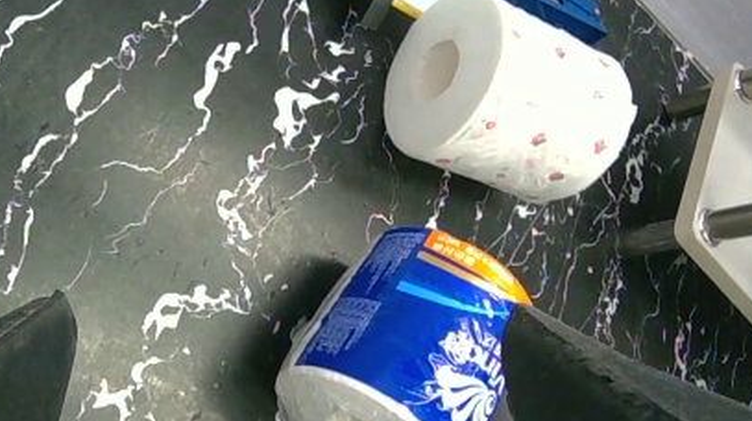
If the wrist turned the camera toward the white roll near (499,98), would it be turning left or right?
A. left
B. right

B

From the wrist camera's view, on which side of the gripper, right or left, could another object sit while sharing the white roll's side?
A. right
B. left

A

